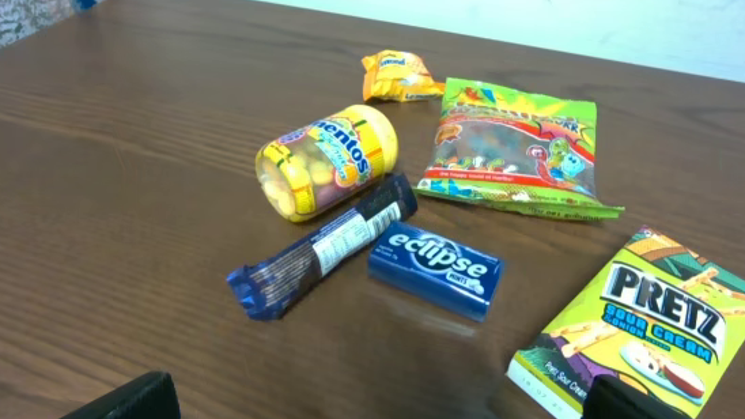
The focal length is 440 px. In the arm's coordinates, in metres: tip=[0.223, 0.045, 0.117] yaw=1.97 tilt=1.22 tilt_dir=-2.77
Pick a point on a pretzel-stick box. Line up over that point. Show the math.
Pretzel-stick box: at (653, 328)
Where the gripper would land: below the image
Error right in the image ≈ 0.152 m
Error up in the image ≈ 0.085 m
Image right, in the arm's axes = (cos(yaw), sin(yaw)) = (cos(1.97), sin(1.97)) = (-0.389, 0.921)
Image up, in the arm's axes = (-sin(yaw), cos(yaw)) = (-0.921, -0.389)
Move = error right · image right + error up · image up = 0.152 · (-0.389, 0.921) + 0.085 · (-0.921, -0.389) = (-0.137, 0.107) m
Goal = tip + move = (0.223, 0.045) + (-0.137, 0.107) = (0.086, 0.152) m
Distance to move = √((-0.137)² + 0.107²) = 0.174 m
Already lined up (within 0.02 m)? 0.174 ≥ 0.02, so no
